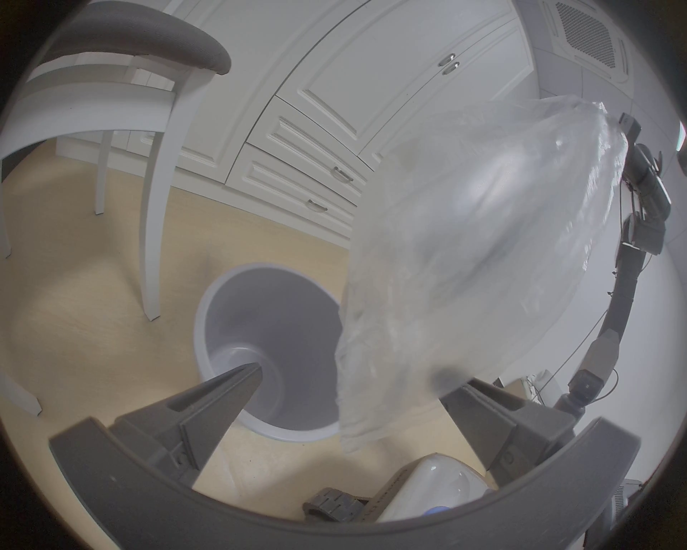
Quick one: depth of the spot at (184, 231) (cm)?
43.9
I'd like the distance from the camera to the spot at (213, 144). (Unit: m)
0.454
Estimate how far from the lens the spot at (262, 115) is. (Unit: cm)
45.2
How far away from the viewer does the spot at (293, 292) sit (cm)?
30.5
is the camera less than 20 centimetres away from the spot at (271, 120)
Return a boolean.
False
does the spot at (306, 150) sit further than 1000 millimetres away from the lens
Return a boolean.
False
